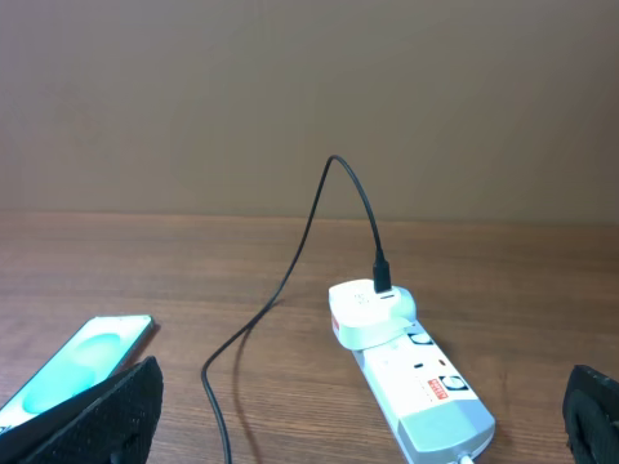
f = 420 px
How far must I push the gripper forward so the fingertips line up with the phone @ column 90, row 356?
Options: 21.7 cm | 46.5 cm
21.7 cm
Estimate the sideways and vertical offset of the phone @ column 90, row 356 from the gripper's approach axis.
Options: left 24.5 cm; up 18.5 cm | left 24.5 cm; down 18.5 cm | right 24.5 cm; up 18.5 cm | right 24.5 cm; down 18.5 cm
left 24.5 cm; down 18.5 cm
